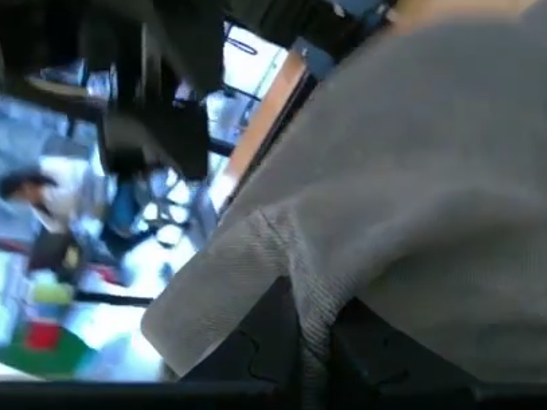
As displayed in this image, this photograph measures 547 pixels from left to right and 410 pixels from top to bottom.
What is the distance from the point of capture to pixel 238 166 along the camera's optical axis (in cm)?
77.6

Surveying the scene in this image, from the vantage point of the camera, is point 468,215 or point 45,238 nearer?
point 468,215

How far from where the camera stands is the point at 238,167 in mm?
774

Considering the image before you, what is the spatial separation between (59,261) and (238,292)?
2.672 m

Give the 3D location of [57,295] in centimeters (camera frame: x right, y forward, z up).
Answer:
(-118.1, 232.5, -49.1)

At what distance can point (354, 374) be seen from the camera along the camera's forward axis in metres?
0.066

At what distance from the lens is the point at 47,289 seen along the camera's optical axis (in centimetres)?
232.3

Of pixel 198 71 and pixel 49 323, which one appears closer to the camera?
pixel 198 71

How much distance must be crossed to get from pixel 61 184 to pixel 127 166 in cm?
274.1

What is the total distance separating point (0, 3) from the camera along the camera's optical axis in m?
0.206

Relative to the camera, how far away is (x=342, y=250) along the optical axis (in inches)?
3.73

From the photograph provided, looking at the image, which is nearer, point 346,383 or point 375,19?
point 346,383

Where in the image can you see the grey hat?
[281,262]

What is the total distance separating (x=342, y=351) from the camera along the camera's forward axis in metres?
0.072

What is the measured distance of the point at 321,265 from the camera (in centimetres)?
9.1

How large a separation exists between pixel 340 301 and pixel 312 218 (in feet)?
0.081

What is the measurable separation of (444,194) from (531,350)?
0.169ft

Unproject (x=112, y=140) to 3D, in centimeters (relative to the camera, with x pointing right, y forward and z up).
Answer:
(-9.8, 26.4, 3.9)
